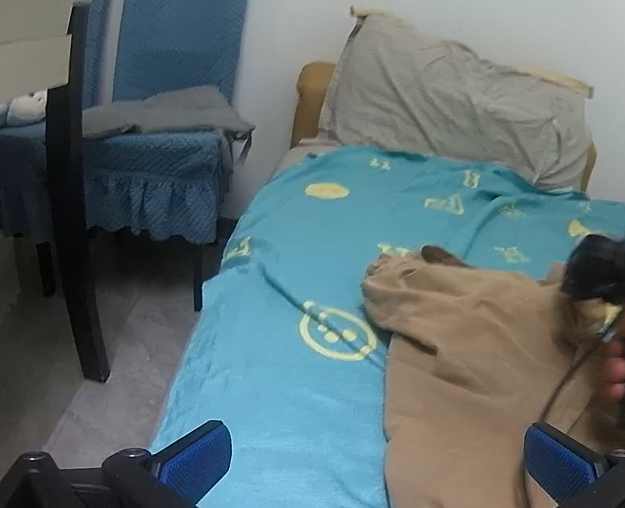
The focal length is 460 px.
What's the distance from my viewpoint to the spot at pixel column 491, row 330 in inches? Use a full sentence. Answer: The spot at pixel column 491, row 330 appears at a camera distance of 13.1 inches.
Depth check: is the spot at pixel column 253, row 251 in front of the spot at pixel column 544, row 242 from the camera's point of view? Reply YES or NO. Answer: YES
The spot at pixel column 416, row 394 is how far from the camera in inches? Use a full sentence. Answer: The range from the camera to the spot at pixel column 416, row 394 is 12.1 inches.
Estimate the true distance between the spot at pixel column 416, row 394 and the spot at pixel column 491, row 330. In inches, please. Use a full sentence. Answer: The Euclidean distance from the spot at pixel column 416, row 394 to the spot at pixel column 491, row 330 measures 3.2 inches.
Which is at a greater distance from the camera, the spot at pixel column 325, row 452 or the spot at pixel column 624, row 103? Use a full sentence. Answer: Between the spot at pixel column 325, row 452 and the spot at pixel column 624, row 103, the one lying at greater depth is the spot at pixel column 624, row 103.
